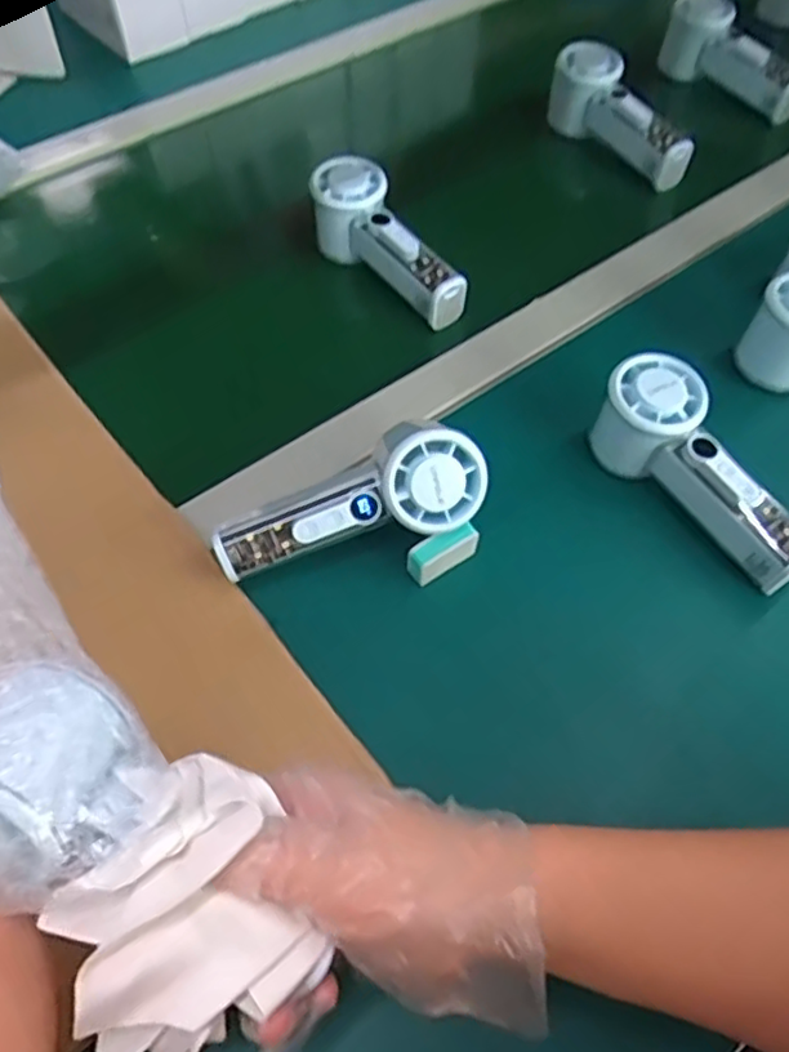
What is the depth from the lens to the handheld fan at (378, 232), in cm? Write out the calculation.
Opposite edges: (319, 164), (445, 329)
Physical size across the line of sight ≈ 15.5 cm
Size in pixels = √((445 - 319)² + (329 - 164)²) = 208 px
Focal length ≈ 780 px
Distance from the camera = focal length · physical size / size in pixels = 780 · 15.5 / 208 = 58.1 cm
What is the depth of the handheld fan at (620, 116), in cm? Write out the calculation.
Opposite edges: (553, 70), (693, 153)
Physical size across the line of sight ≈ 14.1 cm
Size in pixels = √((693 - 553)² + (153 - 70)²) = 163 px
Distance from the camera = focal length · physical size / size in pixels = 780 · 14.1 / 163 = 67.5 cm
